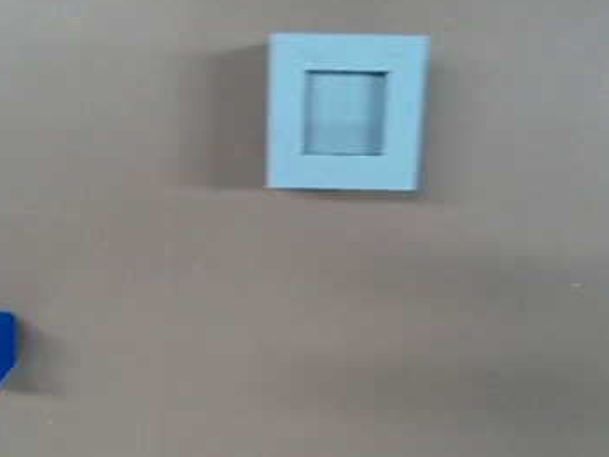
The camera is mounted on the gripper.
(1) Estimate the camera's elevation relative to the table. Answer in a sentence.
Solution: The lens's height over the table is 0.489 m.
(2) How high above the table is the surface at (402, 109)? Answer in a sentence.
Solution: Measured up from the table, the surface at (402, 109) is at 0.078 m.
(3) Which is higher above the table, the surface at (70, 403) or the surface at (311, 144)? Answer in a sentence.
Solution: The one that's higher is the surface at (311, 144).
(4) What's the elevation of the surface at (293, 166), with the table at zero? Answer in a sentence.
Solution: Measured up from the table, the surface at (293, 166) is at 0.077 m.
